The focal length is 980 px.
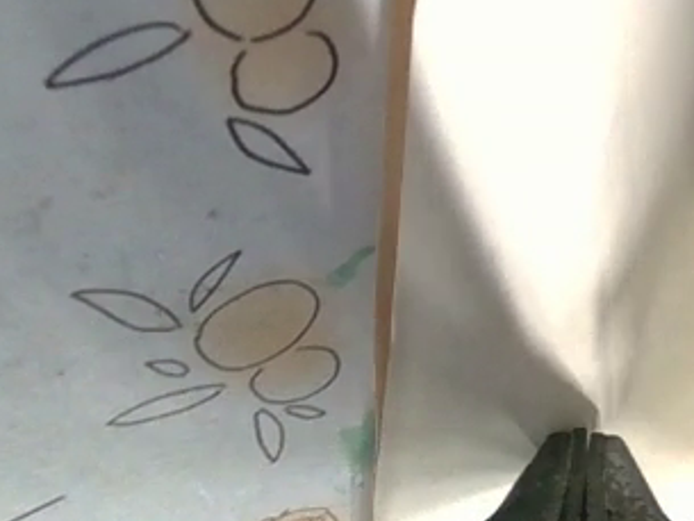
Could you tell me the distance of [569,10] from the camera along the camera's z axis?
91 mm

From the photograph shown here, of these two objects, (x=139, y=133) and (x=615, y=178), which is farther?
(x=615, y=178)

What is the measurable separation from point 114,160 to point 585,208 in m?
0.05

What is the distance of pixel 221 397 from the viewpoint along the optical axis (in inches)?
4.31

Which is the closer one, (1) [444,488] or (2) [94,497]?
(2) [94,497]

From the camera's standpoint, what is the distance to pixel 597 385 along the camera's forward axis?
0.13 m

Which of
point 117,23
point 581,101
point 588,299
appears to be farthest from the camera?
point 588,299

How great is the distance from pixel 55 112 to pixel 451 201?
38 millimetres

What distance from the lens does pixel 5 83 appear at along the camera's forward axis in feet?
0.26

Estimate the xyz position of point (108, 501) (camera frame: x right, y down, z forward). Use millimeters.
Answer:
(-25, 26, 114)

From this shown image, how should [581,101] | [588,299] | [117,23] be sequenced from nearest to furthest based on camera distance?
[117,23] < [581,101] < [588,299]

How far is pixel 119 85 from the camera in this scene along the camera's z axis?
8.2cm

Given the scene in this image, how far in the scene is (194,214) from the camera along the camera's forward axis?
0.303 feet

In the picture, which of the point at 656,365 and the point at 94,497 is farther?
the point at 656,365

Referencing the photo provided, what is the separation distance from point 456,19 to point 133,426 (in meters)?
0.05

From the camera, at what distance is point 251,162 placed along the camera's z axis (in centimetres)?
9.1

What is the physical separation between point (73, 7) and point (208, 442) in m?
0.05

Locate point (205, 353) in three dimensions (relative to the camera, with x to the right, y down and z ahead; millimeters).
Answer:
(-13, 10, 105)

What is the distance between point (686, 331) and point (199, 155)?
0.07m

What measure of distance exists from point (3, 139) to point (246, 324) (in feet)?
0.10

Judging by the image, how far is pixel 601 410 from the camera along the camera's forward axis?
5.46 inches

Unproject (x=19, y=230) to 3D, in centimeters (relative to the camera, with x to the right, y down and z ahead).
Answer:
(-2.5, -0.2, 8.7)

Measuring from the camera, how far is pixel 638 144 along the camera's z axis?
4.15 inches
